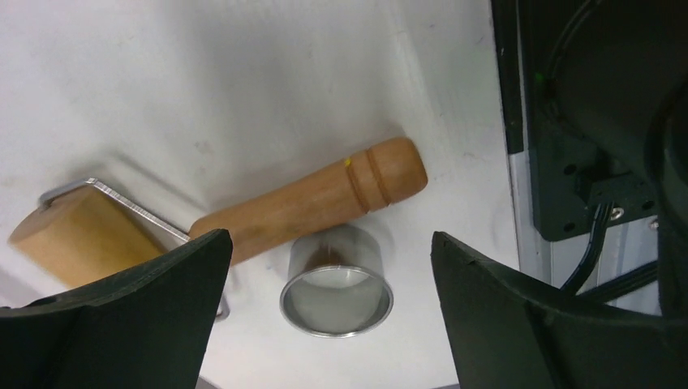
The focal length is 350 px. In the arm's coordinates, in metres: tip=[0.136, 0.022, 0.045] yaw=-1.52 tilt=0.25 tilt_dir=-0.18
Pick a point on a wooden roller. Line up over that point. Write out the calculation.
Wooden roller: pixel (82, 237)
Where the gripper would land: (329, 219)
Error right in the picture: about -0.111 m
Error up in the picture: about -0.004 m
Picture right, in the arm's axes = (cos(yaw), sin(yaw)) = (cos(-1.52), sin(-1.52)) = (0.051, -0.999)
Picture up, in the arm's axes = (-sin(yaw), cos(yaw)) = (0.999, 0.051)
Move = error right * picture right + error up * picture up = -0.111 * (0.051, -0.999) + (-0.004) * (0.999, 0.051) = (-0.010, 0.111) m
Goal = tip + move = (0.136, 0.022) + (-0.010, 0.111) = (0.126, 0.133) m
Length of the move = sqrt((-0.010)^2 + 0.111^2) = 0.111 m
Lined up to begin with (within 0.02 m)? 0.111 >= 0.02, so no
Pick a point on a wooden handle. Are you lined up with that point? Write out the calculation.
Wooden handle: pixel (378, 177)
Where the gripper would land: (329, 219)
Error right in the picture: about 0.022 m
Error up in the picture: about 0.019 m
Picture right, in the arm's axes = (cos(yaw), sin(yaw)) = (cos(-1.52), sin(-1.52)) = (0.051, -0.999)
Picture up, in the arm's axes = (-sin(yaw), cos(yaw)) = (0.999, 0.051)
Move = error right * picture right + error up * picture up = 0.022 * (0.051, -0.999) + 0.019 * (0.999, 0.051) = (0.020, -0.021) m
Goal = tip + move = (0.136, 0.022) + (0.020, -0.021) = (0.156, 0.001) m
Length of the move = sqrt(0.020^2 + (-0.021)^2) = 0.029 m
Lined up (within 0.02 m)? 0.029 >= 0.02, so no
